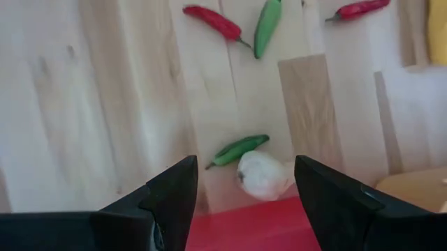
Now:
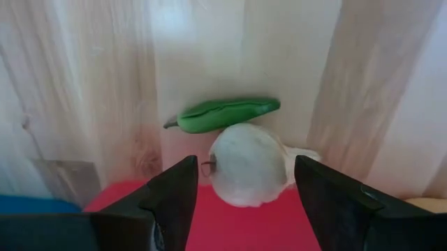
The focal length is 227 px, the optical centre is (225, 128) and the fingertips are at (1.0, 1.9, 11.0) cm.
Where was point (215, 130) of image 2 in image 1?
[237, 158]
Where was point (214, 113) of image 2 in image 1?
[233, 148]
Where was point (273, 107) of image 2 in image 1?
[266, 138]
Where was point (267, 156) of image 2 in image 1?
[271, 170]
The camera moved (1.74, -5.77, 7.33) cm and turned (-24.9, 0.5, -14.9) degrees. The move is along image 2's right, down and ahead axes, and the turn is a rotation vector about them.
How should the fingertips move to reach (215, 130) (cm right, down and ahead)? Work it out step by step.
In image 1: (237, 158)
Lens distortion: small
With the camera's turn undone = (237, 158) rotated by (24.9, -0.5, 14.9) degrees = (240, 60)
Parallax in y = 60 - 130 = -70 px
Pixels from centre = 60 - 128 = -68 px
Depth = (focal length × move down - pixels from centre × move ahead) / parallax = (227 × (-5.77) - (-68) × 7.33) / (-70) = (-1309.79 - (-498.44)) / (-70) = -811.35 / (-70) = 11.6 cm
Right of the camera = (x - centre x) × depth / focal length = (215 - 225) × 11.6 / 227 = -0.5 cm
Down from the camera = (y - centre y) × depth / focal length = (130 - 128) × 11.6 / 227 = 0.1 cm
From the fingertips = (right, down, depth) - fingertips = (-0.5, 0.1, 11.6) - (1.0, 1.9, 11.0) = (-1.5, -1.8, 0.6) cm
Between the fingers? maybe
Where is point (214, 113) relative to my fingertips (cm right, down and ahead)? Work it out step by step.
In image 1: (233, 148)
Lens distortion: small
With the camera's turn undone = (233, 148) rotated by (24.9, -0.5, 14.9) degrees = (239, 48)
Parallax in y = 48 - 113 = -65 px
Pixels from centre = 48 - 128 = -80 px
Depth = (focal length × move down - pixels from centre × move ahead) / parallax = (227 × (-5.77) - (-80) × 7.33) / (-65) = (-1309.79 - (-586.4)) / (-65) = -723.39 / (-65) = 11.1 cm
Right of the camera = (x - centre x) × depth / focal length = (214 - 225) × 11.1 / 227 = -0.5 cm
Down from the camera = (y - centre y) × depth / focal length = (113 - 128) × 11.1 / 227 = -0.7 cm
From the fingertips = (right, down, depth) - fingertips = (-0.5, -0.7, 11.1) - (1.0, 1.9, 11.0) = (-1.5, -2.6, 0.1) cm
Between the fingers? no
